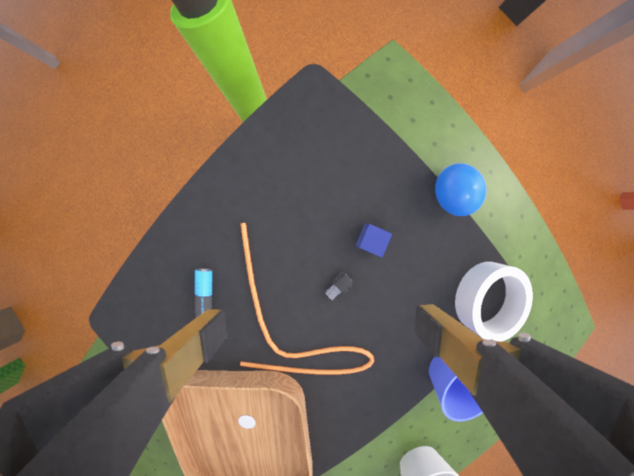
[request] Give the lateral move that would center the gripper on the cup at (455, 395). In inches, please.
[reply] Right: 7.3 inches.
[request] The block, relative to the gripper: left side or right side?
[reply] Right.
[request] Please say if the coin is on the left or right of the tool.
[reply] Left.
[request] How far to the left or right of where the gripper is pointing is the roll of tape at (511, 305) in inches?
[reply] Right: 10.5 inches.
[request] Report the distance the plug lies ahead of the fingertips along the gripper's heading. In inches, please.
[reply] 7.9 inches.
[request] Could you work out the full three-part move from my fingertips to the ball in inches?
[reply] Right: 6.0 inches; up: 3.2 inches; forward: 6.4 inches.
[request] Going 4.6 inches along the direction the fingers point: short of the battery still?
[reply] Yes.
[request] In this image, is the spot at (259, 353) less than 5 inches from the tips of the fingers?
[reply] No.
